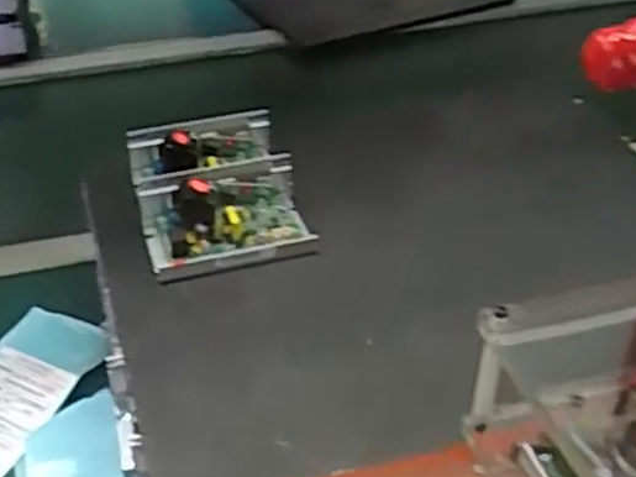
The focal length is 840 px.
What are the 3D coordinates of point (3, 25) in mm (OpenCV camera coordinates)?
(-473, -320, 1211)

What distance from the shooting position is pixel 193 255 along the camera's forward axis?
2.175 ft

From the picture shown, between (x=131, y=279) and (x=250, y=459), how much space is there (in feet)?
0.619

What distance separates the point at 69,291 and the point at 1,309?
0.230ft

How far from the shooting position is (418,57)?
1372mm

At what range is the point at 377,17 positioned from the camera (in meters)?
1.544

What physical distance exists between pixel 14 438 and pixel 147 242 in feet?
0.649

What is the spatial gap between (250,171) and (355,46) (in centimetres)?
73.9

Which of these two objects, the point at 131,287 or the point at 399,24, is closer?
the point at 131,287

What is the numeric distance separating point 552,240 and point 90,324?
1.390ft

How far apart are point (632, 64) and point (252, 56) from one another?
1.101m

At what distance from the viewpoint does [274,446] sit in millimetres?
539

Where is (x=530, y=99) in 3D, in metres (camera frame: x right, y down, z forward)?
(0.224, -0.149, 0.924)

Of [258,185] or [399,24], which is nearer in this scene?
[258,185]

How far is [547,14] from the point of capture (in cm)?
148.7

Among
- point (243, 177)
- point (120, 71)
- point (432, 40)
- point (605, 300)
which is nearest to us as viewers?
point (605, 300)

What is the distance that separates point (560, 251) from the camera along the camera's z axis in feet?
2.284

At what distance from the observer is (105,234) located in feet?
2.296

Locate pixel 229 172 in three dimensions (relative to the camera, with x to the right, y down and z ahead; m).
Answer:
(-0.075, -0.056, 0.704)

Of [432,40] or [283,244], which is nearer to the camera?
[283,244]

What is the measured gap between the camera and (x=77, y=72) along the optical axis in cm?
122.2

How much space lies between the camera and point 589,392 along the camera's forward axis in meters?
0.486

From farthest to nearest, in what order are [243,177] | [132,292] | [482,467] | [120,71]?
1. [120,71]
2. [243,177]
3. [132,292]
4. [482,467]
